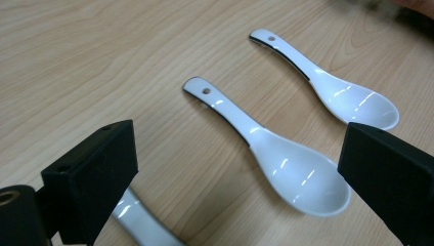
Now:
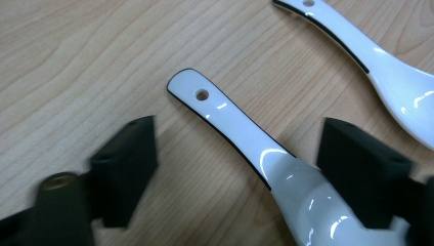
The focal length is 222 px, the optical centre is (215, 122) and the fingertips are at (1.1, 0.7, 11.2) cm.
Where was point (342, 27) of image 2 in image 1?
[293, 54]
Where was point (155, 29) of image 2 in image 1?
[173, 53]
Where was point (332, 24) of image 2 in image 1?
[286, 51]
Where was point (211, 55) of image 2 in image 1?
[210, 69]
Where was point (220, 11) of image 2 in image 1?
[215, 43]
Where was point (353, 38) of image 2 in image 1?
[300, 61]
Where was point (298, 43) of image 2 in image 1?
[266, 63]
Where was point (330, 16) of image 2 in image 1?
[285, 47]
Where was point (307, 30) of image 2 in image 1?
[272, 55]
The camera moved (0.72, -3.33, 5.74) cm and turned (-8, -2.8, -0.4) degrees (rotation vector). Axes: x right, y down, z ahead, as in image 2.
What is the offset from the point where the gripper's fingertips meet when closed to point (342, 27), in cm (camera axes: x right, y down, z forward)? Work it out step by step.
Match in image 1: (293, 54)
Lens distortion: small
With the camera's turn undone = (293, 54) rotated by (8, 2.8, 0.4) degrees = (311, 17)
Shift in x = 311 - 342 = -31 px
Pixels from centre = 311 - 215 = 96 px
Depth = (focal length · move right - pixels from centre · move ahead) / shift = (222 · 0.72 - 96 · 5.74) / (-31) = (159.84 - 551.04) / (-31) = -391.2 / (-31) = 12.6 cm
Right of the camera = (x - centre x) · depth / focal length = (342 - 215) · 12.6 / 222 = 7.2 cm
Down from the camera = (y - centre y) · depth / focal length = (27 - 122) · 12.6 / 222 = -5.4 cm
Offset = (right, down, depth) - fingertips = (7.2, -5.4, 12.6) - (1.1, 0.7, 11.2) = (6.1, -6.1, 1.4) cm
Would the fingertips close on that exact spot? no
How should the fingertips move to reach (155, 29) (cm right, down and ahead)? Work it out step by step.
Match in image 1: (173, 53)
Lens distortion: small
With the camera's turn undone = (173, 53) rotated by (8, 2.8, 0.4) degrees = (183, 18)
Shift in x = 183 - 155 = 28 px
Pixels from centre = 183 - 215 = -32 px
Depth = (focal length · move right - pixels from centre · move ahead) / shift = (222 · 0.72 - (-32) · 5.74) / 28 = (159.84 - (-183.68)) / 28 = 343.52 / 28 = 12.3 cm
Right of the camera = (x - centre x) · depth / focal length = (155 - 215) · 12.3 / 222 = -3.3 cm
Down from the camera = (y - centre y) · depth / focal length = (29 - 122) · 12.3 / 222 = -5.2 cm
Offset = (right, down, depth) - fingertips = (-3.3, -5.2, 12.3) - (1.1, 0.7, 11.2) = (-4.4, -5.9, 1.1) cm
Would the fingertips close on that exact spot? no
